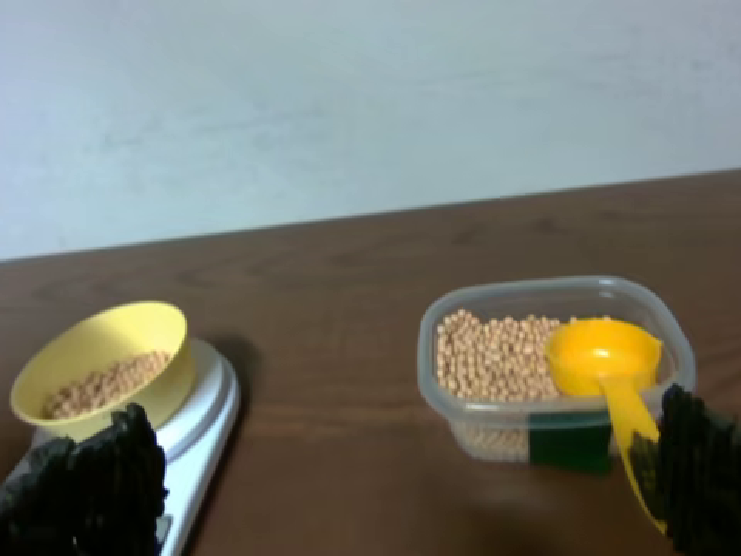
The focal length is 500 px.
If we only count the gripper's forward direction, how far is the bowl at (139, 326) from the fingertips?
27.4 cm.
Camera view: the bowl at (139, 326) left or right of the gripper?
Left.
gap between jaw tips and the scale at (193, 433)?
30.0 cm.
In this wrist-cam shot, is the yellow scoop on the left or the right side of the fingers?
Right.
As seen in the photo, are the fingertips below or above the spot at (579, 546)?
Above.
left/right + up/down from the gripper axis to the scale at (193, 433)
Left by 14.3 cm, down by 17.4 cm.
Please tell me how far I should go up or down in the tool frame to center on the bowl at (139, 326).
Down by 13.2 cm.
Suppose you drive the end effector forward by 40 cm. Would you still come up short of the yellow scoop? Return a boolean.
False
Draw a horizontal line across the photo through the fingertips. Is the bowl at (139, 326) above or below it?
Above.
